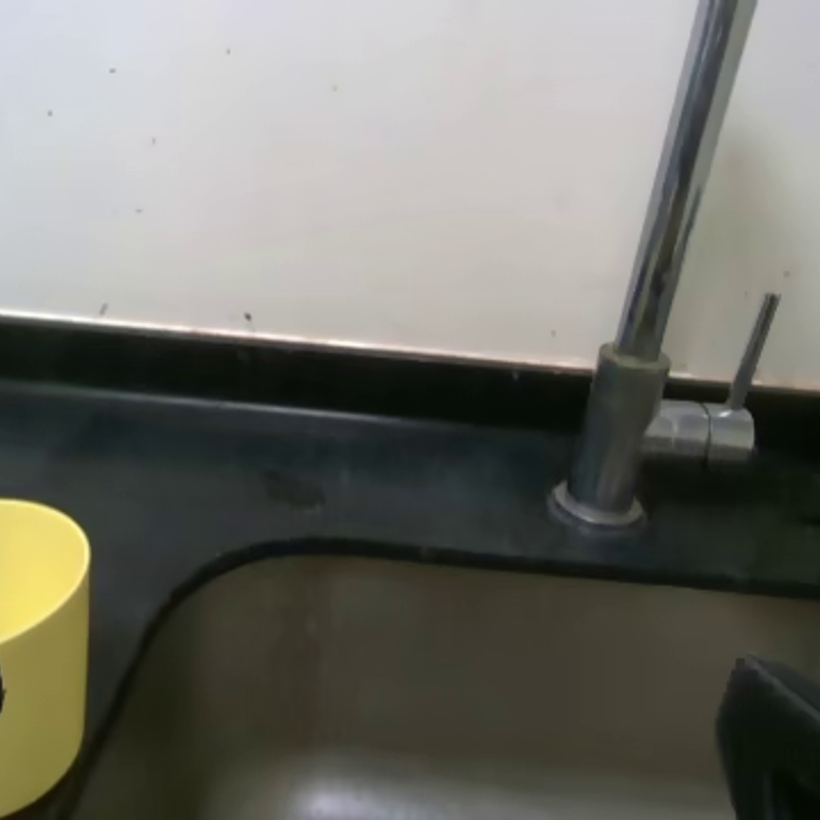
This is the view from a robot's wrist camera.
1. Of two statements, 'the faucet seen at (638, 424) is left of the centre' and 'the faucet seen at (638, 424) is right of the centre', which is true, the second or the first?
the second
2. To find the faucet seen at (638, 424) in a copy of this photo flipped top-to-bottom, should you look on the left or right?
right
